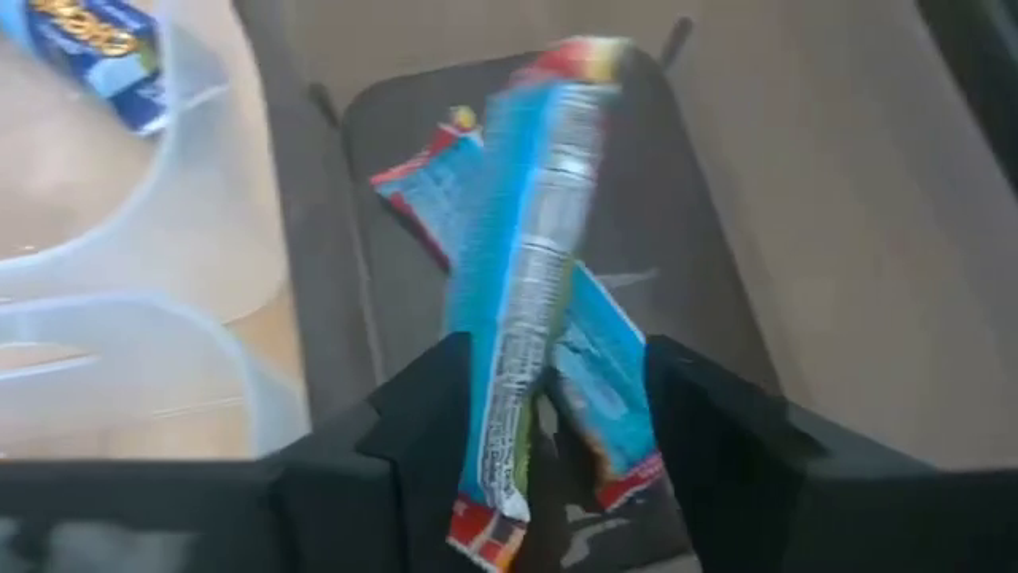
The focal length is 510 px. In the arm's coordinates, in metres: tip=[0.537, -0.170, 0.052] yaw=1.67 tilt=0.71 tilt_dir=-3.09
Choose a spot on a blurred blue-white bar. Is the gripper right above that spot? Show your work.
Blurred blue-white bar: pixel (533, 271)
Where the gripper would land: (542, 397)
Error right in the picture ≈ -0.006 m
Error up in the picture ≈ 0.021 m
Picture right, in the arm's axes = (cos(yaw), sin(yaw)) = (cos(1.67), sin(1.67)) = (-0.099, 0.995)
Picture up, in the arm's axes = (-sin(yaw), cos(yaw)) = (-0.995, -0.099)
Move = error right × picture right + error up × picture up = -0.006 × (-0.099, 0.995) + 0.021 × (-0.995, -0.099) = (-0.020, -0.008) m
Goal = tip + move = (0.537, -0.170) + (-0.020, -0.008) = (0.517, -0.178) m
Length of the move = √((-0.020)² + (-0.008)²) = 0.022 m
Lined up (within 0.02 m)? 0.022 ≥ 0.02, so no
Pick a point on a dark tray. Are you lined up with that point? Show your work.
Dark tray: pixel (660, 223)
Where the gripper would land: (542, 397)
Error right in the picture ≈ 0.043 m
Error up in the picture ≈ 0.063 m
Picture right, in the arm's axes = (cos(yaw), sin(yaw)) = (cos(1.67), sin(1.67)) = (-0.099, 0.995)
Picture up, in the arm's axes = (-sin(yaw), cos(yaw)) = (-0.995, -0.099)
Move = error right × picture right + error up × picture up = 0.043 × (-0.099, 0.995) + 0.063 × (-0.995, -0.099) = (-0.067, 0.037) m
Goal = tip + move = (0.537, -0.170) + (-0.067, 0.037) = (0.470, -0.133) m
Length of the move = √((-0.067)² + 0.037²) = 0.077 m
Lined up (within 0.02 m)? 0.077 ≥ 0.02, so no
